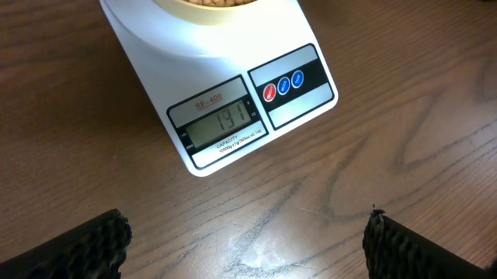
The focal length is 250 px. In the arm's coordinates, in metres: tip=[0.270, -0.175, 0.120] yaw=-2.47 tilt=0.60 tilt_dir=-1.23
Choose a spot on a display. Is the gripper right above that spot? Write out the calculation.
Display: pixel (214, 126)
Where the gripper would land: (216, 193)
Error right in the image: about -0.005 m
Error up in the image: about 0.055 m
Image right, in the arm's axes = (cos(yaw), sin(yaw)) = (cos(-2.47), sin(-2.47)) = (-0.783, -0.622)
Image up, in the arm's axes = (-sin(yaw), cos(yaw)) = (0.622, -0.783)
Move = error right * image right + error up * image up = -0.005 * (-0.783, -0.622) + 0.055 * (0.622, -0.783) = (0.038, -0.040) m
Target = tip + move = (0.270, -0.175) + (0.038, -0.040) = (0.308, -0.215) m
Distance to move = sqrt(0.038^2 + (-0.040)^2) = 0.055 m
Lined up (within 0.02 m)? 0.055 >= 0.02, so no
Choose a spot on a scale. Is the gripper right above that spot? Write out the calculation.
Scale: pixel (235, 76)
Where the gripper would land: (216, 193)
Error right in the image: about 0.010 m
Error up in the image: about 0.097 m
Image right, in the arm's axes = (cos(yaw), sin(yaw)) = (cos(-2.47), sin(-2.47)) = (-0.783, -0.622)
Image up, in the arm's axes = (-sin(yaw), cos(yaw)) = (0.622, -0.783)
Move = error right * image right + error up * image up = 0.010 * (-0.783, -0.622) + 0.097 * (0.622, -0.783) = (0.053, -0.082) m
Target = tip + move = (0.270, -0.175) + (0.053, -0.082) = (0.323, -0.257) m
Distance to move = sqrt(0.053^2 + (-0.082)^2) = 0.098 m
Lined up (within 0.02 m)? 0.098 >= 0.02, so no
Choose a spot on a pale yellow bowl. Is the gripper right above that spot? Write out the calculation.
Pale yellow bowl: pixel (200, 15)
Where the gripper would land: (216, 193)
Error right in the image: about -0.020 m
Error up in the image: about 0.115 m
Image right, in the arm's axes = (cos(yaw), sin(yaw)) = (cos(-2.47), sin(-2.47)) = (-0.783, -0.622)
Image up, in the arm's axes = (-sin(yaw), cos(yaw)) = (0.622, -0.783)
Move = error right * image right + error up * image up = -0.020 * (-0.783, -0.622) + 0.115 * (0.622, -0.783) = (0.087, -0.078) m
Target = tip + move = (0.270, -0.175) + (0.087, -0.078) = (0.357, -0.253) m
Distance to move = sqrt(0.087^2 + (-0.078)^2) = 0.117 m
Lined up (within 0.02 m)? 0.117 >= 0.02, so no
